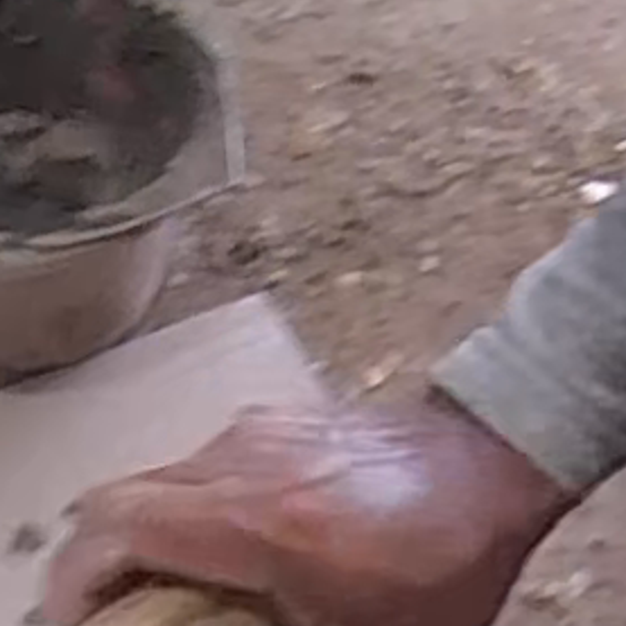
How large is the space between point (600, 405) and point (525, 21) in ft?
2.210

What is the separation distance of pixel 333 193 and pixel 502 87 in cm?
15.7

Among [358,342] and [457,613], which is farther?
[358,342]

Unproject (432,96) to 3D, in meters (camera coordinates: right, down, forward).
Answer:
(0.087, -0.158, 0.959)

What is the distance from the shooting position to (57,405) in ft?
2.520

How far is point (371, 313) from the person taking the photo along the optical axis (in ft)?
2.738

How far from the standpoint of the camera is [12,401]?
0.771 metres

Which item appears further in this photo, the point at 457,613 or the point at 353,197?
the point at 353,197

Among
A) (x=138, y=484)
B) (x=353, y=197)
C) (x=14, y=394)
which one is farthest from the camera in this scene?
(x=353, y=197)

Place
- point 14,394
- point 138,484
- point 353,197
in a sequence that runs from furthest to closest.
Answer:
point 353,197 > point 14,394 > point 138,484

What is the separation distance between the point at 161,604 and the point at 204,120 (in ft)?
1.441

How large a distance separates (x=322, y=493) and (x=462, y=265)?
0.515 m

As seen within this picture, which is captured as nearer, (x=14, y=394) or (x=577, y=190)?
(x=14, y=394)

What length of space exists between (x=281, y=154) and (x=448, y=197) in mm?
120

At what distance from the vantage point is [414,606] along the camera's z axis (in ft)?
1.197

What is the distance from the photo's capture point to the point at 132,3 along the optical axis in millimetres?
784

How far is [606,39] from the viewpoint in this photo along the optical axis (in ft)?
3.247

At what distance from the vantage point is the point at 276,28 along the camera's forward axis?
3.250 feet

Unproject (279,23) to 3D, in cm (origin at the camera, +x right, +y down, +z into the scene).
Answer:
(-2.5, -22.0, 99.3)

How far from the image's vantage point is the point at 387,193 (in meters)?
0.900

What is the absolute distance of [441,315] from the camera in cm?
83.7

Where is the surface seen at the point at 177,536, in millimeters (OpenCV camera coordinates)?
(-35, 57, 349)

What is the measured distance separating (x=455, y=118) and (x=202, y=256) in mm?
216
